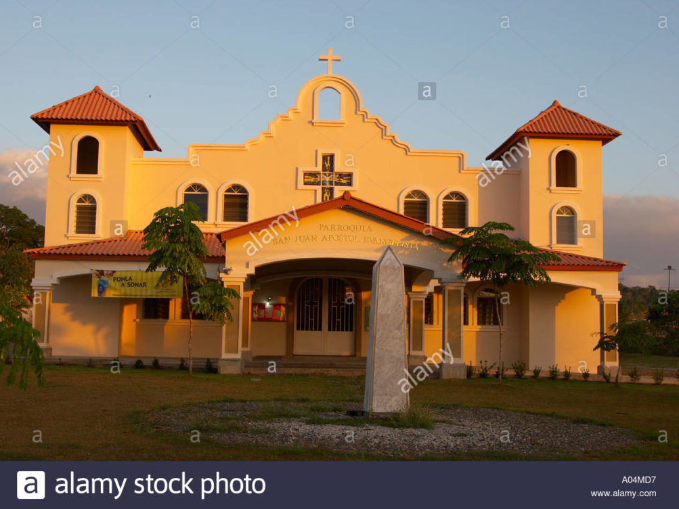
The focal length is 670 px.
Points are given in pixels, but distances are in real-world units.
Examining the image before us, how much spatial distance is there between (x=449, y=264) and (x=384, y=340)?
28.8ft

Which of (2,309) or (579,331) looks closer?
(2,309)

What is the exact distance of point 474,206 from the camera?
76.5ft

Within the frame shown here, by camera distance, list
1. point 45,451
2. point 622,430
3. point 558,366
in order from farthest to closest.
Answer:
1. point 558,366
2. point 622,430
3. point 45,451

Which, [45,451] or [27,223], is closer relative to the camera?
[45,451]

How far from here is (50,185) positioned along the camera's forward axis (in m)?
22.6

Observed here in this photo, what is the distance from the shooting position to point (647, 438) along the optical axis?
33.1 feet

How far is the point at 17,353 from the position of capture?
574cm

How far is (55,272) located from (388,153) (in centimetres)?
1151

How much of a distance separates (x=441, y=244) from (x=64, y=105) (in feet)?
44.8

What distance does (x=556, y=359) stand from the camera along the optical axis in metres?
22.2

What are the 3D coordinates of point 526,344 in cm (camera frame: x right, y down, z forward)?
(625, 302, 2250)

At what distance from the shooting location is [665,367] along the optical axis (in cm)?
2679

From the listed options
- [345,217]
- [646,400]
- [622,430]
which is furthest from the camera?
[345,217]

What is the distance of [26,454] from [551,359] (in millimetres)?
17965

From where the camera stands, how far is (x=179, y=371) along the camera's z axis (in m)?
19.8

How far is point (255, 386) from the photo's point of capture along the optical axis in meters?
16.2

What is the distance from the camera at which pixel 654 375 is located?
19.9 meters

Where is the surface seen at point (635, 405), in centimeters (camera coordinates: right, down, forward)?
(641, 328, 1458)

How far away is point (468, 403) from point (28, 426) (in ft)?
27.6

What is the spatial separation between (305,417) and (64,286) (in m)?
14.2

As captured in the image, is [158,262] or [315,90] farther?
[315,90]

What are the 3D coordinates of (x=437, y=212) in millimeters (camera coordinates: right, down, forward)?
(3378, -1456, 23142)
